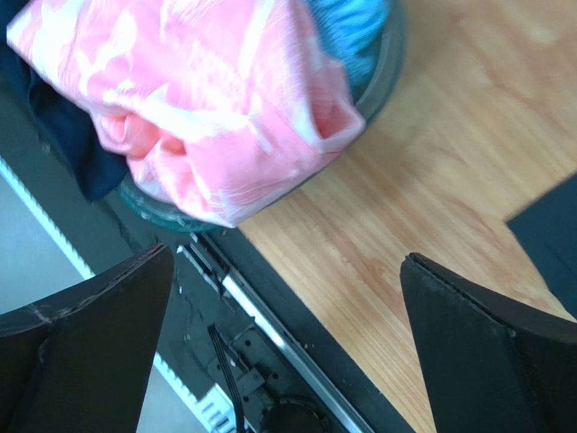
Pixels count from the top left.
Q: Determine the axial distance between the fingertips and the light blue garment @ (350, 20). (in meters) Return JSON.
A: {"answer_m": 0.164}
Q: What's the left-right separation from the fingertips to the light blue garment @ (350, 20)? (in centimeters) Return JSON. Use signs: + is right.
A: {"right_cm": 3.9}
